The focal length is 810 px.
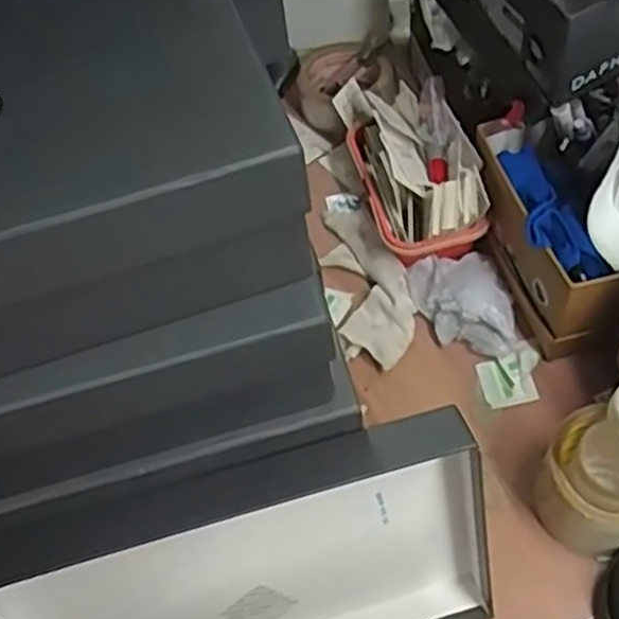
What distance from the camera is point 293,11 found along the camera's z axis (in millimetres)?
840

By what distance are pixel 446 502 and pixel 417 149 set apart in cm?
34.7

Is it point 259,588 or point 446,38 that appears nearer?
point 259,588

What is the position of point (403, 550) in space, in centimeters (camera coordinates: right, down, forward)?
(6.7, 17.0, 57.1)

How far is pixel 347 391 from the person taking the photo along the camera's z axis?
1.580 feet

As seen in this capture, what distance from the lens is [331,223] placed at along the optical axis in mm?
791

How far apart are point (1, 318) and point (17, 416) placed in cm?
6.1

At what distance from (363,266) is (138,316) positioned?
0.38 m

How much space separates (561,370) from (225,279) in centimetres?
39.4

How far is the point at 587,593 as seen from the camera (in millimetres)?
598

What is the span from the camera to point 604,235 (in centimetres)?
62.3

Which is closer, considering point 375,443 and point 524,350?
point 375,443

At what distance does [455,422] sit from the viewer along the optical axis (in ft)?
1.60

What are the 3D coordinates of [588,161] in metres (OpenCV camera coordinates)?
(0.234, -0.124, 0.666)

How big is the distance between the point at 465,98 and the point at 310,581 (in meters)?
0.44

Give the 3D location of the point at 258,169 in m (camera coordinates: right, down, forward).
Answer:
(-0.021, -0.059, 0.343)

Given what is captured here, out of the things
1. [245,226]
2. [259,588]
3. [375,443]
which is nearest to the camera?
[245,226]

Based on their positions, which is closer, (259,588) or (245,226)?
(245,226)

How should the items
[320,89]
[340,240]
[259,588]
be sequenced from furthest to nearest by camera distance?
[320,89] > [340,240] > [259,588]

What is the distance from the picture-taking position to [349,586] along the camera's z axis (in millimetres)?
584

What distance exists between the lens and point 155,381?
1.336 ft

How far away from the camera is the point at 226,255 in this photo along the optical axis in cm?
37.9

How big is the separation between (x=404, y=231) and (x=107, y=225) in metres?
0.44
